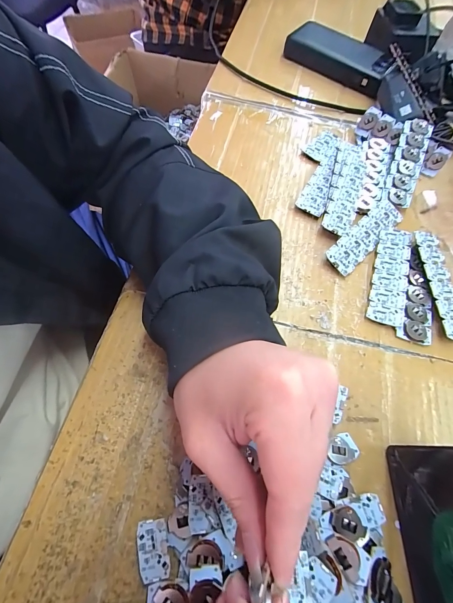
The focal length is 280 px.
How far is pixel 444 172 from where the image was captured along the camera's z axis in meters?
0.333

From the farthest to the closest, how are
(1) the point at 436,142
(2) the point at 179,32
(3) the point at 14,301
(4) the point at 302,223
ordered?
1. (2) the point at 179,32
2. (1) the point at 436,142
3. (4) the point at 302,223
4. (3) the point at 14,301

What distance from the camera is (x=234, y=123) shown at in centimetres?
35.9

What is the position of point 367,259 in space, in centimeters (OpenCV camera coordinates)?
(13.6, -4.0, 27.4)

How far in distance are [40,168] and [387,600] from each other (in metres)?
0.346

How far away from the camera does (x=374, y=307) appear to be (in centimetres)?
24.7

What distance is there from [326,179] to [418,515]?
0.305 meters

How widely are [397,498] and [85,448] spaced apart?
0.213 m

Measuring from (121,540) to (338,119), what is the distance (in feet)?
1.576

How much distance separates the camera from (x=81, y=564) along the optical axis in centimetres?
16.8

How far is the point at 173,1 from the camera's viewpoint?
664 millimetres

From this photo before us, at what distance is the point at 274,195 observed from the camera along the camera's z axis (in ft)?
1.006

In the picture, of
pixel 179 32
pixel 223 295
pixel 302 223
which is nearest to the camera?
pixel 223 295

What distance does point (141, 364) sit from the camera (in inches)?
8.71

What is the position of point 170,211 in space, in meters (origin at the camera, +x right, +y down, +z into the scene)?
(-0.038, -0.062, 0.194)

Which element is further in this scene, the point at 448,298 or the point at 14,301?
the point at 448,298

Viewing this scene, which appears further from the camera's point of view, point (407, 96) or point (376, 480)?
point (407, 96)

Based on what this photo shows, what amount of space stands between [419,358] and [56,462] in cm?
28.4

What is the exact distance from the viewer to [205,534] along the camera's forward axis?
16.7 cm

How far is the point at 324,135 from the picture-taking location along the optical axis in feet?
1.145

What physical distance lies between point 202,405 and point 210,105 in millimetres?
384

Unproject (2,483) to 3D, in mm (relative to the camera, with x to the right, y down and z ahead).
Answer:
(-227, 184, 288)

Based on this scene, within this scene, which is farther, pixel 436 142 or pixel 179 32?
pixel 179 32
